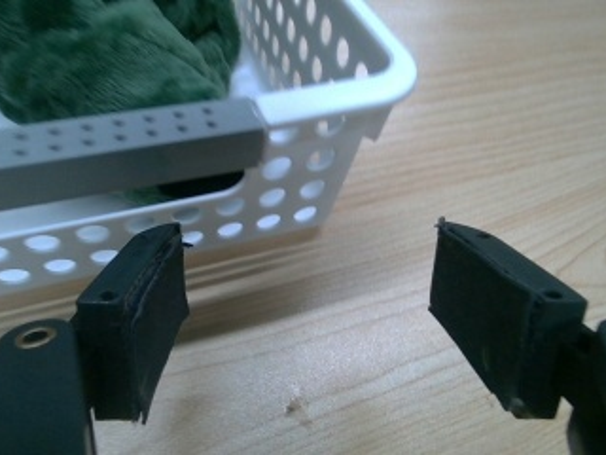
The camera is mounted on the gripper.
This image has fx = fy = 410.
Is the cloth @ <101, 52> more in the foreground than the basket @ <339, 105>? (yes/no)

no

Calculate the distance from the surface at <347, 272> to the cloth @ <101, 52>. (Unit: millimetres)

113 mm

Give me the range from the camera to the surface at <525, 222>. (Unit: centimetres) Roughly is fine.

19 cm

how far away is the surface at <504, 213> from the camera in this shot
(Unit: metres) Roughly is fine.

0.19 m

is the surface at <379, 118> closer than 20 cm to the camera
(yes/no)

yes

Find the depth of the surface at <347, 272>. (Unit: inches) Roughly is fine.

6 in

